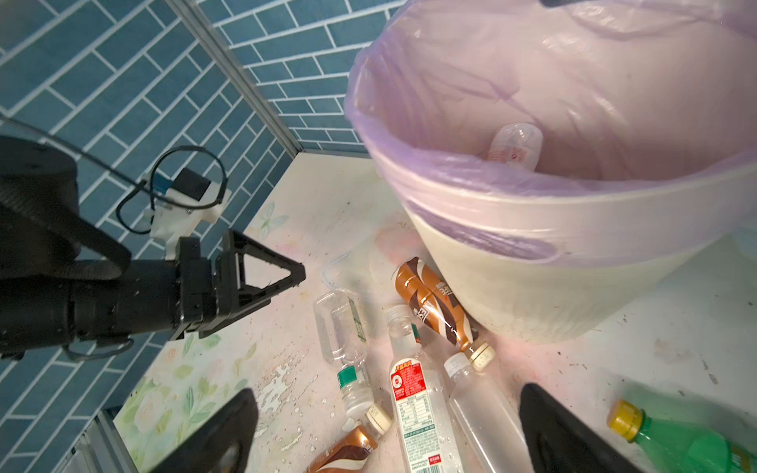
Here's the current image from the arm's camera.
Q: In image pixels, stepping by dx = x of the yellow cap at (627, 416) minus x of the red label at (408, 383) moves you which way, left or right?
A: right
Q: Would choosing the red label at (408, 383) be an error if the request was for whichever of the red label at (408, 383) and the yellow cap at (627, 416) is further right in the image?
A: yes
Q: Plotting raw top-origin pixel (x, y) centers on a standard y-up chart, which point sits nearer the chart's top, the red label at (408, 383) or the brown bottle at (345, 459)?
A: the brown bottle
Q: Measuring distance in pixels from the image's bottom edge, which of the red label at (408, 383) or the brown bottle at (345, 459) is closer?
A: the brown bottle
